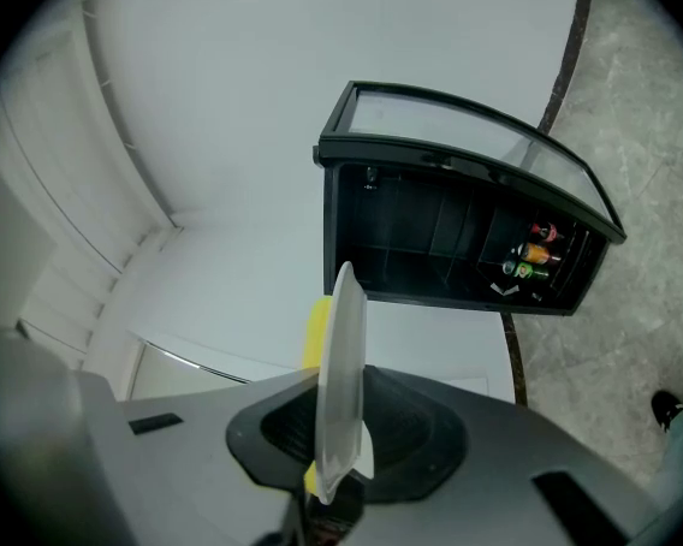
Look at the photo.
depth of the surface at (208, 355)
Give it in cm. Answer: That's 83.1 centimeters.
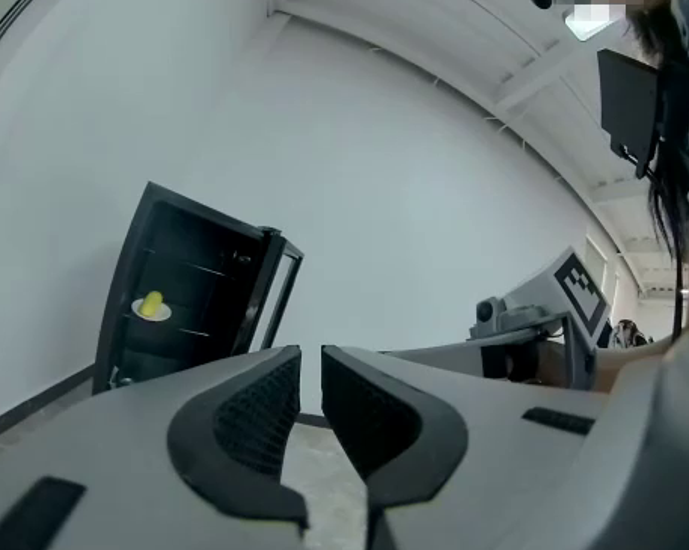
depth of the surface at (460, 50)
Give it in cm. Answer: That's 128.0 centimeters.
